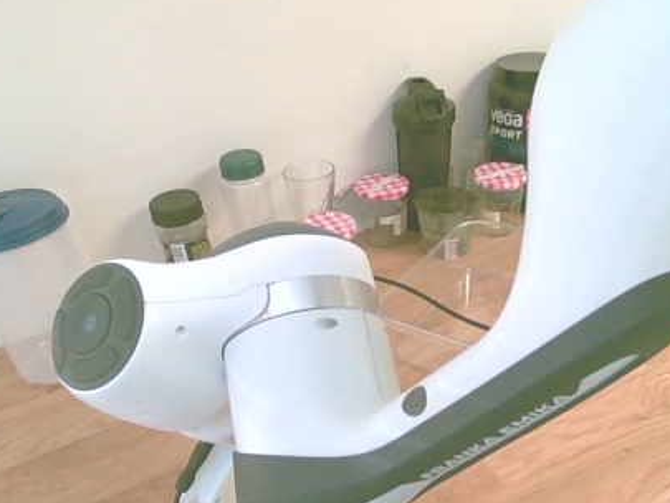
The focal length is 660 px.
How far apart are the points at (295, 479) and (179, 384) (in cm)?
8.8
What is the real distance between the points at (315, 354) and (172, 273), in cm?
8.8
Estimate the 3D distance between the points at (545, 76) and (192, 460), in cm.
35.8
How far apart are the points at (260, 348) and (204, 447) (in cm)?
16.7
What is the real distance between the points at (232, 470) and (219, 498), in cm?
2.3
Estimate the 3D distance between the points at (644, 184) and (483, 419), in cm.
10.9
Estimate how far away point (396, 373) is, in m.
0.364
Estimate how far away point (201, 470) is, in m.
0.483
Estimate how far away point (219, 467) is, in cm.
48.7
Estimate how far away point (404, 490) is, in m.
0.314
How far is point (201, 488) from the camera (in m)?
0.486
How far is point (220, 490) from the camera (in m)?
0.490
